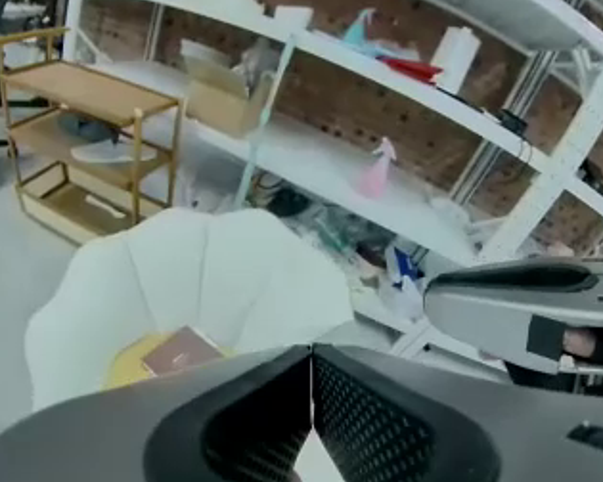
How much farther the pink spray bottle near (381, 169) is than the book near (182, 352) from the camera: 23.7 centimeters.
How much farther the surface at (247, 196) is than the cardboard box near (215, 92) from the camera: 59.1 centimeters.
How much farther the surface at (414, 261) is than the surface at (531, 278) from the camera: 148.3 centimeters.
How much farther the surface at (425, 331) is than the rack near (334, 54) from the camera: 48.3 centimeters.
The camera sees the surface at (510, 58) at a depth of 102.9 centimeters.
